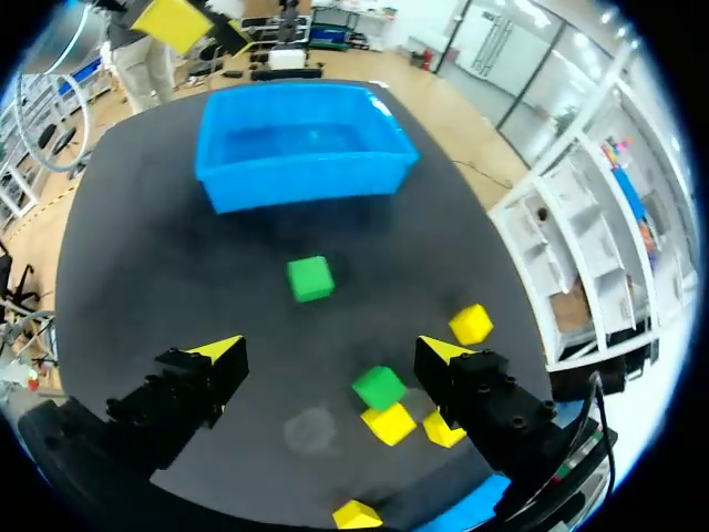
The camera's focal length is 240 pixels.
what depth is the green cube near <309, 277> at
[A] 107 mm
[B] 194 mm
[B] 194 mm
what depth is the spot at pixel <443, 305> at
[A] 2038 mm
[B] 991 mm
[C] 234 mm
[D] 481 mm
[C] 234 mm
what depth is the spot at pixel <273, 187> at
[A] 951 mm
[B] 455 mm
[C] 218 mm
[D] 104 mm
[C] 218 mm
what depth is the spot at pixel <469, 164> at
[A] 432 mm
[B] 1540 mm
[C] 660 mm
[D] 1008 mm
[B] 1540 mm
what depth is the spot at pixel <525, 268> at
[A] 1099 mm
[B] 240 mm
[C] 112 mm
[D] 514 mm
[A] 1099 mm
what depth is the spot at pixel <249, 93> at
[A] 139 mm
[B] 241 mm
[B] 241 mm
